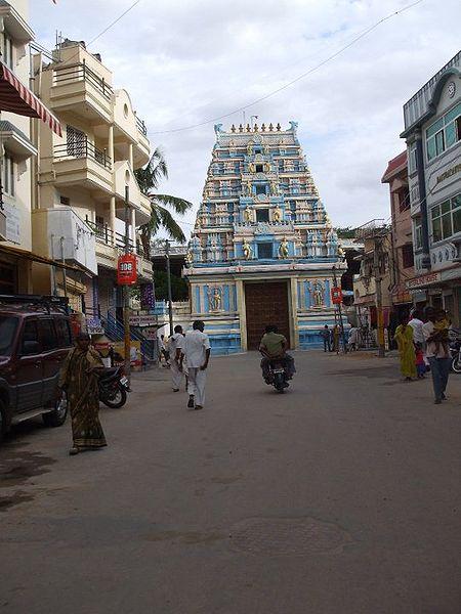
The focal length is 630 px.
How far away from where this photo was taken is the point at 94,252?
22703 mm

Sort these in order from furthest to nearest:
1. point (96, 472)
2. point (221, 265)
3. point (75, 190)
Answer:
point (221, 265), point (75, 190), point (96, 472)

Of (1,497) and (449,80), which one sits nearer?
(1,497)

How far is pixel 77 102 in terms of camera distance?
77.5 feet

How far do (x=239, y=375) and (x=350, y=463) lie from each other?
14688 millimetres

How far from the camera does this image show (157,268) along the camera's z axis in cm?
6178

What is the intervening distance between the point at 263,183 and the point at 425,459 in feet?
134

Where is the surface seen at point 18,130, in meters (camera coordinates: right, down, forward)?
(-5.81, -4.85, 17.33)

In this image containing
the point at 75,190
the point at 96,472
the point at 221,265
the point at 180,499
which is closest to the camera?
the point at 180,499

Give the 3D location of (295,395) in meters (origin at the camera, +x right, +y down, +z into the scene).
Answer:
(1.42, 1.93, 13.76)

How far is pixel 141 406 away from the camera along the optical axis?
13.5m

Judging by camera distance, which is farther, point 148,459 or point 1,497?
point 148,459

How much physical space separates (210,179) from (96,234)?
23675 millimetres

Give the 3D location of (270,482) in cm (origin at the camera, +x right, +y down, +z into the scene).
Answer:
(39, 169, 607)

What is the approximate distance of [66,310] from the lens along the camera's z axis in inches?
490

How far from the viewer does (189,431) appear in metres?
9.54

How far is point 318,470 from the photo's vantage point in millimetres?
6508

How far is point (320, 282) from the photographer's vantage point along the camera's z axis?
4475 centimetres

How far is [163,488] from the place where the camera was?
6062 millimetres

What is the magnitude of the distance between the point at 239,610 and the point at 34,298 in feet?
28.9

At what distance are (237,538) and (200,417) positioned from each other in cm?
663

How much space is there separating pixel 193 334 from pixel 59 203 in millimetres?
13930
